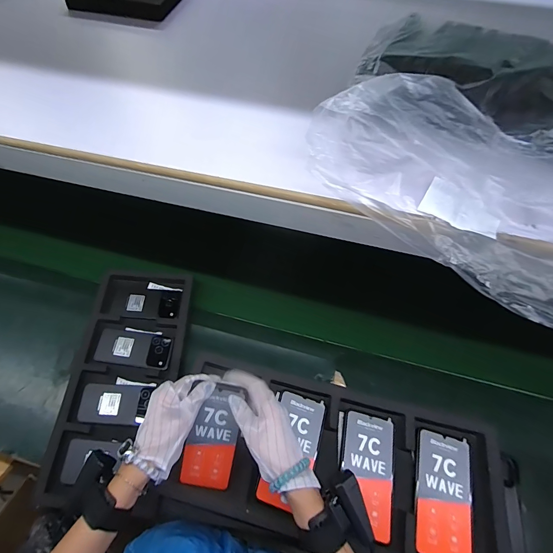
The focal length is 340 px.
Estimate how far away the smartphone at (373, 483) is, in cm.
49.8
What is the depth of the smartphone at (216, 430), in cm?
47.7
